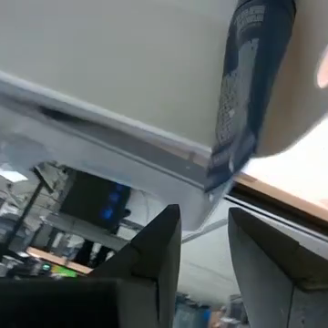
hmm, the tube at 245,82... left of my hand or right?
Right, I think.
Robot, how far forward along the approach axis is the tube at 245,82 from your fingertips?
2 centimetres along the approach axis.
